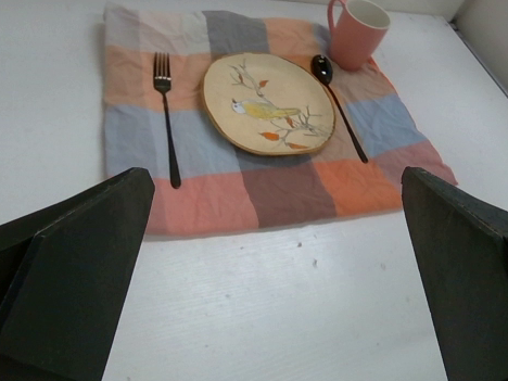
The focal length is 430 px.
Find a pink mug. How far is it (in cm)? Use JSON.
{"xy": [358, 10], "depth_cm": 72.4}
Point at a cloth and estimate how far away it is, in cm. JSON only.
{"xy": [233, 191], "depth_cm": 50.9}
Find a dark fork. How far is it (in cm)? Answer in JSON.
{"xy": [161, 63], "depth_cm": 58.8}
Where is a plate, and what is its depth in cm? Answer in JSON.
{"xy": [267, 104], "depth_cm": 61.4}
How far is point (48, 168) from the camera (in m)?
0.460
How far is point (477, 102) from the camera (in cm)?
82.1
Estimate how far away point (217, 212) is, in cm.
48.5
